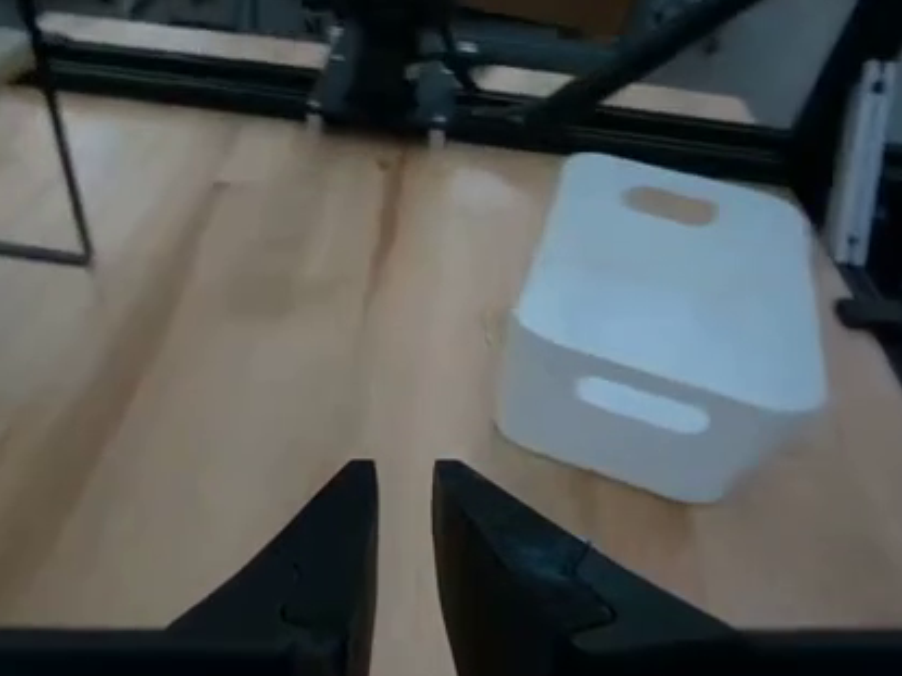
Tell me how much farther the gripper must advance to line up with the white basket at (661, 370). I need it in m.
about 0.194 metres
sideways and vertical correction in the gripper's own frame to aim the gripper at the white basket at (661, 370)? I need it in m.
0.126 metres to the right, 0.047 metres down
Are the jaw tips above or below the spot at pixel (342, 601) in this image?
above
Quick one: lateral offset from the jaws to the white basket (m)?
0.126 metres to the right
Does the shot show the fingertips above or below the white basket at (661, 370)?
below
